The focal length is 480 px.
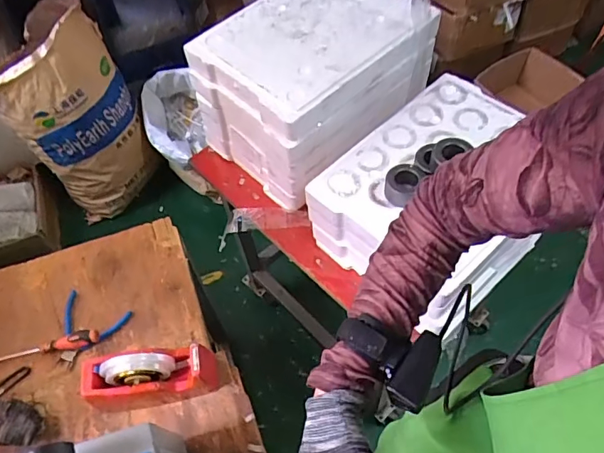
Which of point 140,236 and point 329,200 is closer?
point 329,200

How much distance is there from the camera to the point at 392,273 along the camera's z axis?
0.445 metres

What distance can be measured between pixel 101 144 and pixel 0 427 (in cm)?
97.8

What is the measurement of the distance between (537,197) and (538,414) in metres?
0.141

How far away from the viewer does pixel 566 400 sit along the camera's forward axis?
0.932 feet

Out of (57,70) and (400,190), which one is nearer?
(400,190)

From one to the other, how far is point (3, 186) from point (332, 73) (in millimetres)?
1291

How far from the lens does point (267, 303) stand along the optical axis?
5.107 feet

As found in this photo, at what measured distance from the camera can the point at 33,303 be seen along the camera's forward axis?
2.914ft

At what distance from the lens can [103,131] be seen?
4.822 feet

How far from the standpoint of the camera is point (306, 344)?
1.480m

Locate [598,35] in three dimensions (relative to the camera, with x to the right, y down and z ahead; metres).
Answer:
(1.229, -0.791, 2.069)

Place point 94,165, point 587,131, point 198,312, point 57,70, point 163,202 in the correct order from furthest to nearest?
point 163,202 → point 94,165 → point 57,70 → point 198,312 → point 587,131

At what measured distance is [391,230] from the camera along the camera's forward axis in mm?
468

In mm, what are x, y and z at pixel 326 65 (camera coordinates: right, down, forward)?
(40, -269, 805)

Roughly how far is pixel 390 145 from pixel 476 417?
1.578 ft

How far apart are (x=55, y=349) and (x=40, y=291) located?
5.53 inches

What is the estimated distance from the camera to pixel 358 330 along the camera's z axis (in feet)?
1.400

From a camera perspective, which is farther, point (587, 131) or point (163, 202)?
point (163, 202)

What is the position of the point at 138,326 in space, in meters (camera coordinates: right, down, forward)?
(-0.305, 0.185, 0.867)

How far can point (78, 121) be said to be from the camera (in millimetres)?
1406

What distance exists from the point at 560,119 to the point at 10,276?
96.9cm

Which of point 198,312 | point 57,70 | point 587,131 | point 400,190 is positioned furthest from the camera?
point 57,70
